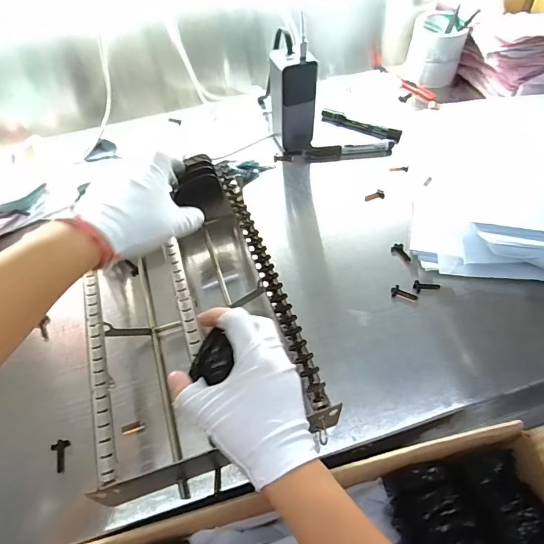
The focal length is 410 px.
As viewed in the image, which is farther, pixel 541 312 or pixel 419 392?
pixel 541 312

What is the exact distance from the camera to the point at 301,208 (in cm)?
72.7

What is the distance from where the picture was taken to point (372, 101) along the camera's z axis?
712 mm

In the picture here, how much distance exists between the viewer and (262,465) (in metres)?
0.271

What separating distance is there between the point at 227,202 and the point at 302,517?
1.051 ft

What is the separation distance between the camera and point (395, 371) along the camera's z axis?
42.9cm

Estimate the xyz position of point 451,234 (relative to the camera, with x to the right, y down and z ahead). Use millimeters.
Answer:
(238, -49, 545)

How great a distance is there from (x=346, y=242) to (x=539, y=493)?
43.4cm

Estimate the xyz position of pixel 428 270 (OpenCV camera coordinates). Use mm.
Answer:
(185, -2, 484)

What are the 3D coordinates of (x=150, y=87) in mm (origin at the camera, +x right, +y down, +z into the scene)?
(-255, -387, 862)

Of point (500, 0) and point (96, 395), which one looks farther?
point (500, 0)

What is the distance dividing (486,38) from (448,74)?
0.259 ft

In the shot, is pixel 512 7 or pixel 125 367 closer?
pixel 125 367

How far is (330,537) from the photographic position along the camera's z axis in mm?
247

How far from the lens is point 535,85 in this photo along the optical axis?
0.634 m

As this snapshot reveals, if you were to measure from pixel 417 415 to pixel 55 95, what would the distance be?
748 millimetres

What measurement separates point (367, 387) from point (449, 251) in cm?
24.0

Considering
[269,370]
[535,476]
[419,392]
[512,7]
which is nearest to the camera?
[269,370]

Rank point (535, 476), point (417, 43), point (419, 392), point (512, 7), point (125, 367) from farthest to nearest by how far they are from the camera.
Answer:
point (512, 7)
point (417, 43)
point (125, 367)
point (419, 392)
point (535, 476)

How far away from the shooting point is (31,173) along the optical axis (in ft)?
1.995

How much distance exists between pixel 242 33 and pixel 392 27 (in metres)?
0.293

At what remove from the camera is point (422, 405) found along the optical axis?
1.318 feet

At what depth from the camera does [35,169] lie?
60.9 cm
